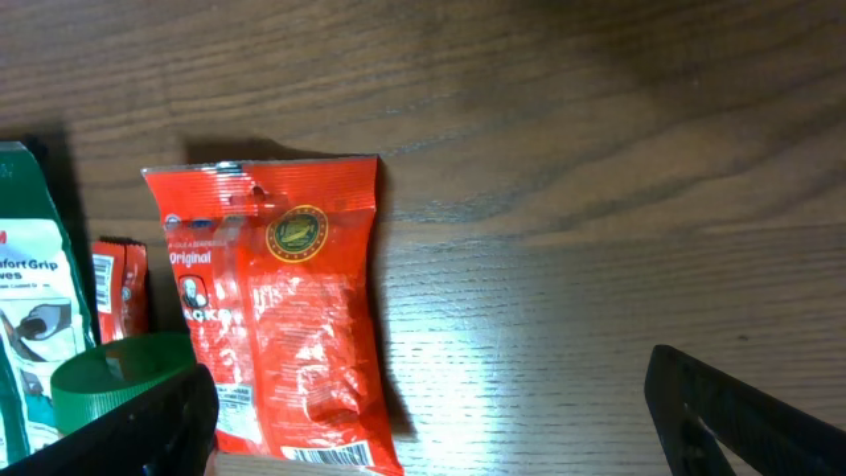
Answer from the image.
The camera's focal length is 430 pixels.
If the gripper's shell got scuffed by the package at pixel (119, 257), which side, right or left in the camera's view, would the scuff least likely be on?
Right

Should a planner that only sees the right half of the picture be able to grasp the green-lidded jar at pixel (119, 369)?
No

Trimming the image upward from its lower edge, which of the green-lidded jar or the package is the last to be trimmed off?
The package

Suppose the photo is turned upside down. Does the package end up nearer the top than the green-lidded jar?
No

